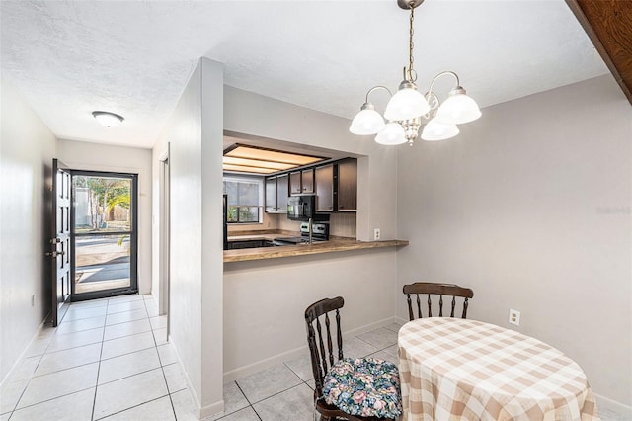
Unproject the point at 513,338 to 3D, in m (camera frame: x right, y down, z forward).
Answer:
(1.09, 0.71, 1.54)

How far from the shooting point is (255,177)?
6.17 m

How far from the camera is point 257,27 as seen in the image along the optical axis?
158 cm

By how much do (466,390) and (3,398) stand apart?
3.10 meters

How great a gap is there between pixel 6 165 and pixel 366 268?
11.0ft

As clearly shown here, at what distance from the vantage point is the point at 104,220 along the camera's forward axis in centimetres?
452

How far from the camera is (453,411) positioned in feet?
3.73

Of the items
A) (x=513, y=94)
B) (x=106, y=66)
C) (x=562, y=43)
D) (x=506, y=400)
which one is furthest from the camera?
(x=513, y=94)

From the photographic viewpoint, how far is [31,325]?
280 cm

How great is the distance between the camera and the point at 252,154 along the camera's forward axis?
3902mm

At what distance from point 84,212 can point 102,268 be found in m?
1.52

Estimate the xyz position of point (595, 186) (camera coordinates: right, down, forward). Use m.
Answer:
(2.07, -0.18, 2.07)

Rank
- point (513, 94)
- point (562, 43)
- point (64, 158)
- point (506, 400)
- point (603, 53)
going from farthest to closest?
point (64, 158)
point (513, 94)
point (562, 43)
point (603, 53)
point (506, 400)

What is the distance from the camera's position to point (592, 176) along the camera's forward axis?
208 cm

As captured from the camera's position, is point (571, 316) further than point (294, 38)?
Yes

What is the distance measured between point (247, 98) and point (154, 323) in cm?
293

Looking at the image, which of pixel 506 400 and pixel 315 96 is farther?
pixel 315 96

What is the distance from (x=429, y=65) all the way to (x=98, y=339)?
4072 mm

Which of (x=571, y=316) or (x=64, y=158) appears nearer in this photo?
(x=571, y=316)

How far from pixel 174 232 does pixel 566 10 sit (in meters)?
3.17

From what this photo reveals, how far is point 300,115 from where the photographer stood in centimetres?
271

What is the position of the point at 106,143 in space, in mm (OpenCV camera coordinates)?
(-3190, -1013, 4254)

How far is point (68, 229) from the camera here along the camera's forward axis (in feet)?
13.1
